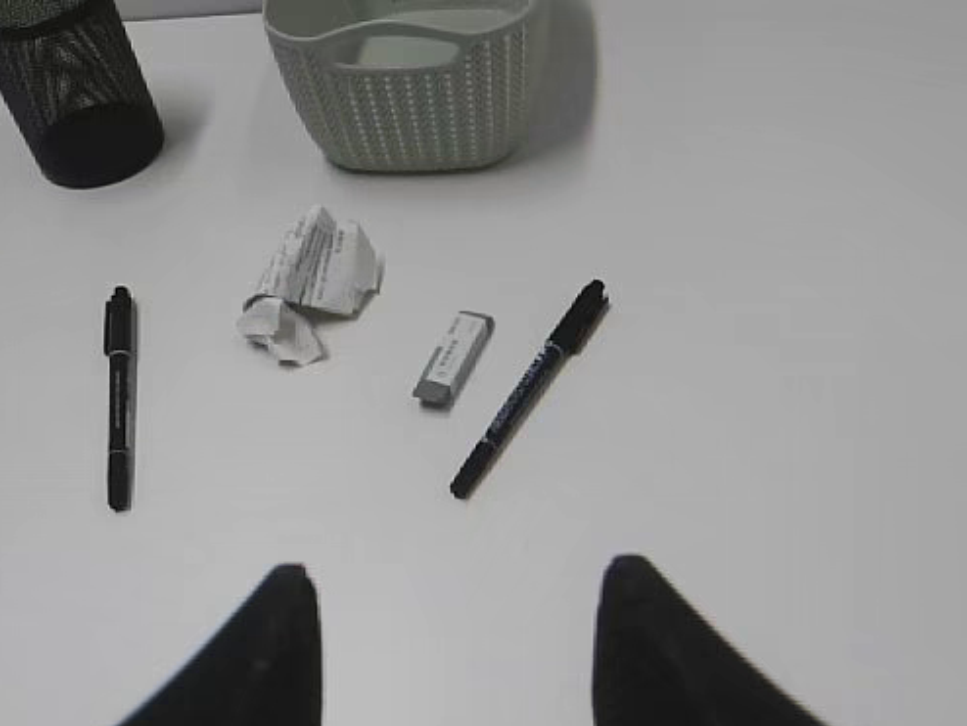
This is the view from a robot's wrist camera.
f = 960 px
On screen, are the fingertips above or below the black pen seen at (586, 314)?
The fingertips appear below the black pen seen at (586, 314) in the picture.
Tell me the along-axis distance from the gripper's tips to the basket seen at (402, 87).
Close to 16.5 in.
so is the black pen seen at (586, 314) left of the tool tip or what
Nope.
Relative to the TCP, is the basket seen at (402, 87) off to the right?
Nope.
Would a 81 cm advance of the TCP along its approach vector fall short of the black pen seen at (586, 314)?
Nope.
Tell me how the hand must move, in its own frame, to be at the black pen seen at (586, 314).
You'd move 2.6 in to the right, 2.5 in down and 13.2 in forward.
